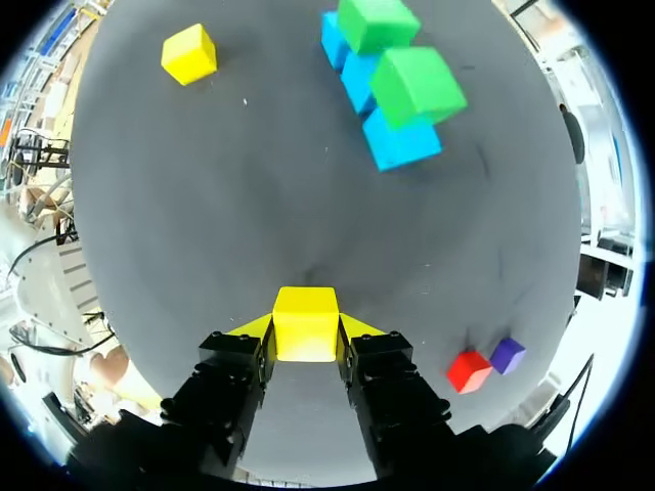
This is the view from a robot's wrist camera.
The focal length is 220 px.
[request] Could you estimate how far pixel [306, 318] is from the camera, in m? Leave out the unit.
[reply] 0.092
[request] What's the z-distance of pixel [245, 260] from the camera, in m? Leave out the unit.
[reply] 0.131
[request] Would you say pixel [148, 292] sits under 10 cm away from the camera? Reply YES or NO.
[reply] NO
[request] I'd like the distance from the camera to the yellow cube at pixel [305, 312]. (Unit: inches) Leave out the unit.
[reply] 3.7
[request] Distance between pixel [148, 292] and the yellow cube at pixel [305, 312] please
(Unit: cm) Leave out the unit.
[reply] 13.6
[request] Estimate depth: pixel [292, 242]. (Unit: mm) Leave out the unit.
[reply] 130
